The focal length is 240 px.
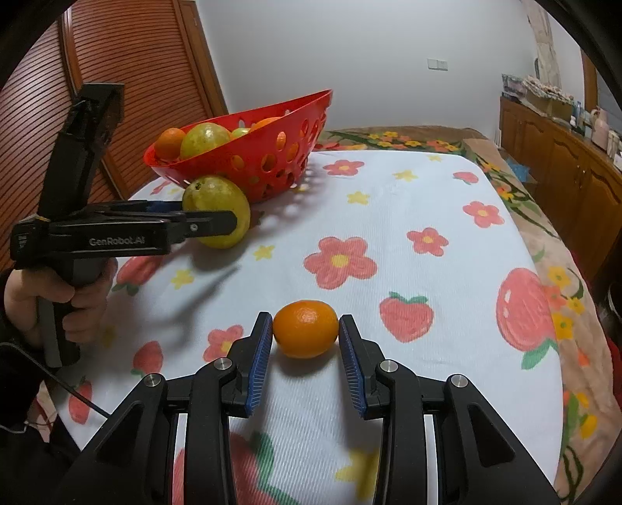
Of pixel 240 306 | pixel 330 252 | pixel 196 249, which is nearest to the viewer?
pixel 240 306

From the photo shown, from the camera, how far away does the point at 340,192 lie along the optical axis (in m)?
0.254

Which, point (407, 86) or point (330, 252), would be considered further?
point (407, 86)

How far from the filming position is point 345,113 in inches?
70.88

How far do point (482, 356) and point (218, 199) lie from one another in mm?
214

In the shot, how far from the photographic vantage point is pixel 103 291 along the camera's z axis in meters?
0.134

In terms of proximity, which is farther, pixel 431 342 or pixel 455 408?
pixel 431 342

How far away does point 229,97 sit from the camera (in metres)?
1.892

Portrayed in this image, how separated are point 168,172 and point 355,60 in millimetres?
2015

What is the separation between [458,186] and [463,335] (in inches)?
7.36

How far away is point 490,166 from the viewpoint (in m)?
0.767

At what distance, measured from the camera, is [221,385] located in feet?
0.227

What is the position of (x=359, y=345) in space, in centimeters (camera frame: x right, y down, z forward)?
(2.3, 3.6, 9.2)

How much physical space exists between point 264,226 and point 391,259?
0.128m

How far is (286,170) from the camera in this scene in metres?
0.238

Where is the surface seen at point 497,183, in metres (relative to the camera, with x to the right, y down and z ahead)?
(0.730, -0.279, 0.659)

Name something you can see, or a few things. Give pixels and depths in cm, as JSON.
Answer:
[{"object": "desk", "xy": [408, 280], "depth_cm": 15.5}]

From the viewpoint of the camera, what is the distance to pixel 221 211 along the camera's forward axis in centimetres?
17.0
